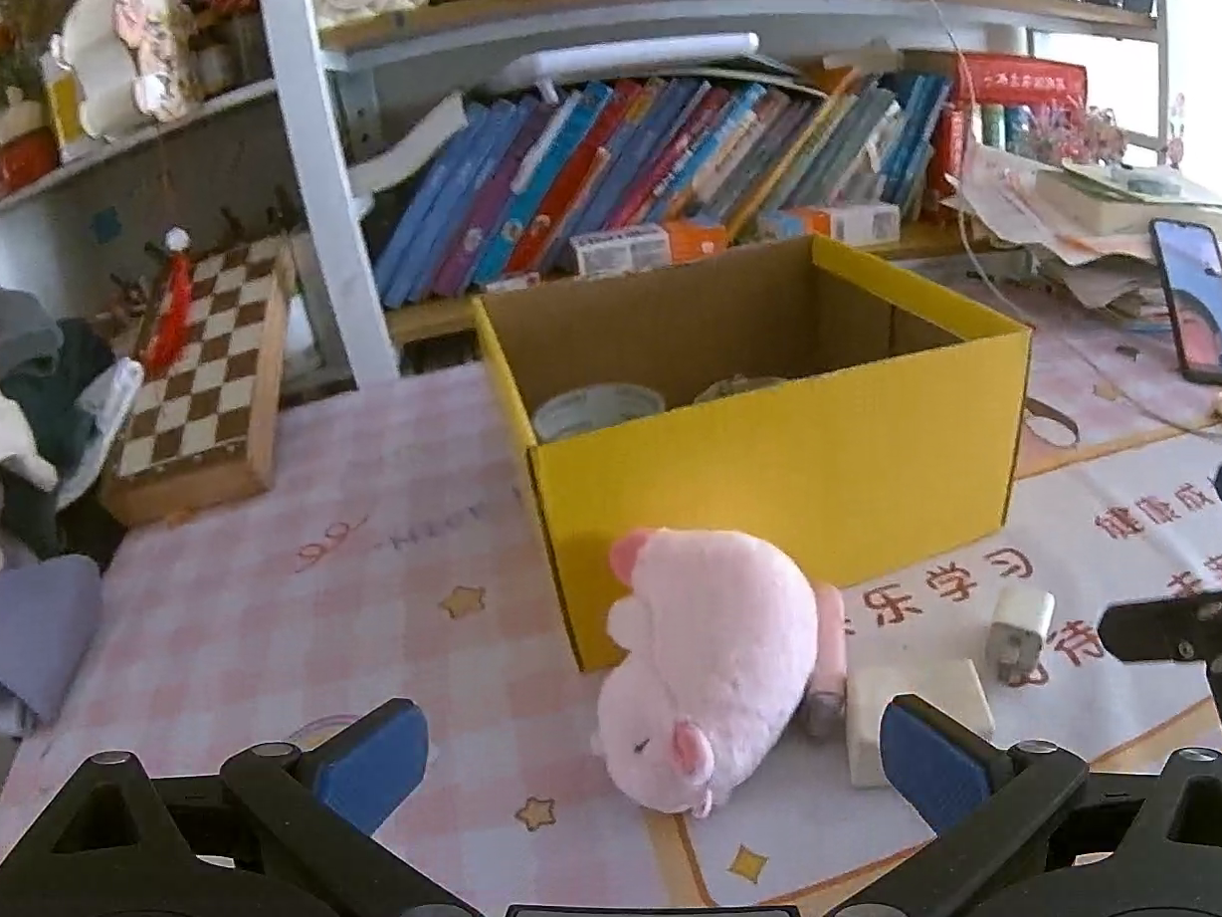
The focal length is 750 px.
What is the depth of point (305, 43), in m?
0.469
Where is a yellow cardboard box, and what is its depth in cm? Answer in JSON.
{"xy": [774, 457], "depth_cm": 29.9}
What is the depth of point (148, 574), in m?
0.440
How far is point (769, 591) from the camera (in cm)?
26.3
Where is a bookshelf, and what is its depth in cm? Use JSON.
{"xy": [654, 136], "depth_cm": 66.8}
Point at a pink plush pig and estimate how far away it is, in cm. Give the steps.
Position in the image: (712, 654)
Edges: (709, 813), (734, 531)
Apparent size = √((734 − 709)² + (813 − 531)²) = 283 px
Physical size ≈ 10.4 cm
Distance from the camera = focal length × physical size / apparent size = 750 × 10.4 / 283 = 27.6 cm
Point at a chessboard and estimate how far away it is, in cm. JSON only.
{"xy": [206, 376], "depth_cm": 51.8}
